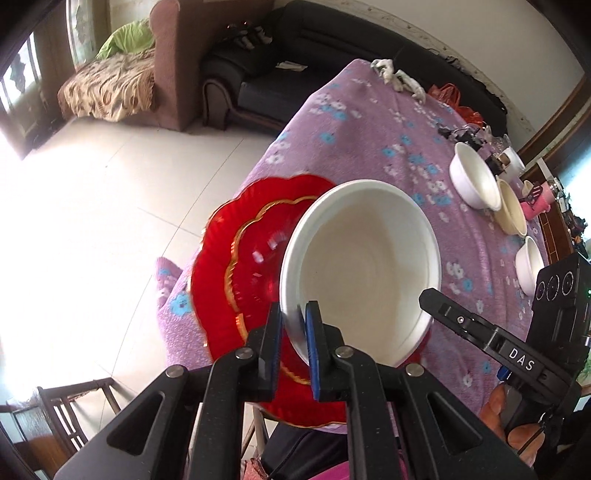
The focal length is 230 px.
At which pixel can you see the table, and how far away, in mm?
[369, 122], 345 mm

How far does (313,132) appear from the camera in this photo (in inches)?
11.46

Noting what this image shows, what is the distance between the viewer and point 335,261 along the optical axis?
0.16 metres

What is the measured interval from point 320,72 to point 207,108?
744 mm

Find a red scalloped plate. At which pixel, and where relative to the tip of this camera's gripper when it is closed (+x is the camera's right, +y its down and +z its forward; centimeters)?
[240, 266], offset (-3.8, -2.2, 2.5)

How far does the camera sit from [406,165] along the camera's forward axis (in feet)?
1.06

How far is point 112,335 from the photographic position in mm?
713

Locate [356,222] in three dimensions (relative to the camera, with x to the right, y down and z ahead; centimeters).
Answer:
(4.2, -1.8, 15.2)

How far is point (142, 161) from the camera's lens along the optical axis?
106.2 centimetres

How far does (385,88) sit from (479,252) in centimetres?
46.8

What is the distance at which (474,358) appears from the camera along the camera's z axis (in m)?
0.22

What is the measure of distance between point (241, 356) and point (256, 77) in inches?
52.49

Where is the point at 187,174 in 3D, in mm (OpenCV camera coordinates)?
(-586, -404, 1092)

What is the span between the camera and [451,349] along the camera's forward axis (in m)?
0.21

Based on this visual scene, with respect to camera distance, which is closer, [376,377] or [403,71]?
[376,377]

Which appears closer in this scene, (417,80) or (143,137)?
(417,80)

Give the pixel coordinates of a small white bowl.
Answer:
[530,266]

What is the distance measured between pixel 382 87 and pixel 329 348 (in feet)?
2.07

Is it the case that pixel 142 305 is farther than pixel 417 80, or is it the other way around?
pixel 417 80

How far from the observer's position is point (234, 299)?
0.469ft

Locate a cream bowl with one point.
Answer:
[512,207]

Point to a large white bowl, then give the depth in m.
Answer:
[366,270], 0.166 m
